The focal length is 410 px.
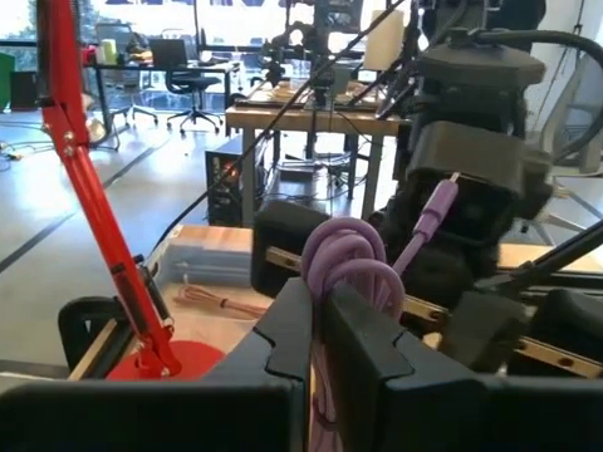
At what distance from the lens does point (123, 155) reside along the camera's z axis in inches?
147.40

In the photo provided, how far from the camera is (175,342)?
462mm

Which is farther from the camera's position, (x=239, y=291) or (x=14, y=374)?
(x=14, y=374)

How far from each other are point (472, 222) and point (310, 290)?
13.4cm

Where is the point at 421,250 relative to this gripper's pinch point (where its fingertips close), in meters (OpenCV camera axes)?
(0.056, -0.008, 0.099)

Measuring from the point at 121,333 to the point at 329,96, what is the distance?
1507 mm

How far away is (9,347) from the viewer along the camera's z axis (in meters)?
1.56

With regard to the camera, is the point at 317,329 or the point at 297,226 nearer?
the point at 317,329

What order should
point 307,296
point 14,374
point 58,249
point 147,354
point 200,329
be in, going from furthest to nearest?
point 58,249
point 14,374
point 200,329
point 147,354
point 307,296

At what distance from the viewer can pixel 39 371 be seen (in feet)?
4.82

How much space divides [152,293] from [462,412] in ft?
1.21

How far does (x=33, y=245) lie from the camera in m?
2.26

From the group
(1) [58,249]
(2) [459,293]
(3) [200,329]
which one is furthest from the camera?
(1) [58,249]

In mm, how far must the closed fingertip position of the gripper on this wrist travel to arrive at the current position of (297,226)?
113

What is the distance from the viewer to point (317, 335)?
0.311 ft

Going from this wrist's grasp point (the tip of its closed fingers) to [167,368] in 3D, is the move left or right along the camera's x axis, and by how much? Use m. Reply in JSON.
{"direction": "left", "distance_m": 0.130}

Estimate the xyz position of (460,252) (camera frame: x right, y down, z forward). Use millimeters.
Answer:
(80, 14, 210)

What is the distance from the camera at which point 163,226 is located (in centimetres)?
253.9

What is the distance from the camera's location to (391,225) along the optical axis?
219mm

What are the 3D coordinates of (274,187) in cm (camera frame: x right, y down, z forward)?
(-17.8, -24.7, 263.3)

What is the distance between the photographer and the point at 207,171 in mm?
2414

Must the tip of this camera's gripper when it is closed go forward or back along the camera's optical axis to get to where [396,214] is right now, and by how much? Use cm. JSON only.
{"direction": "forward", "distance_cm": 10.5}

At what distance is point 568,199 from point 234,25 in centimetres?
333.4

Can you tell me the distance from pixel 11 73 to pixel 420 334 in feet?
17.29

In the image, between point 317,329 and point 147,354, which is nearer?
point 317,329

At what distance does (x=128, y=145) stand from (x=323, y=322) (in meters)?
4.39

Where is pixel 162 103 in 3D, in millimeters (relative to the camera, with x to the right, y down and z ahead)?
(-1519, -1337, 4374)
